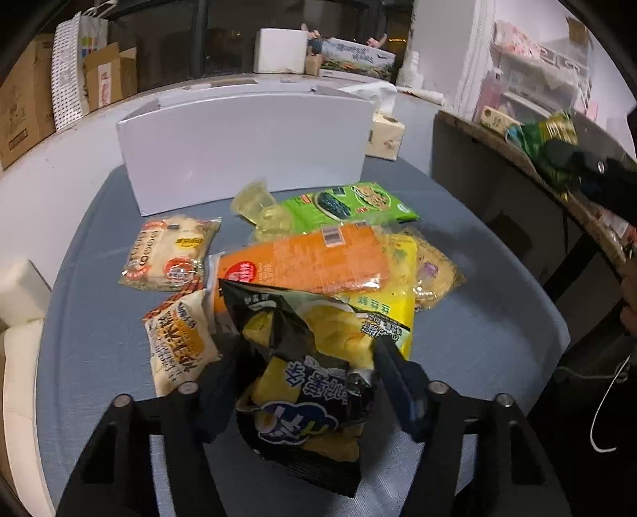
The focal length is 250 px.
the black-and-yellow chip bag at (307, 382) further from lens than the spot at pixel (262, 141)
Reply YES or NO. NO
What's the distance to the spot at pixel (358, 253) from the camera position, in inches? about 6.4 inches
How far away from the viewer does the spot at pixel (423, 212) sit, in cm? about 29.1 centimetres
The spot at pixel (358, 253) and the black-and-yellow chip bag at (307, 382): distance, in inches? about 3.8 inches
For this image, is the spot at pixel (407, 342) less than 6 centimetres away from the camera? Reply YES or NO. NO
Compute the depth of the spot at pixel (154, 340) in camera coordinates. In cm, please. about 12.9 centimetres
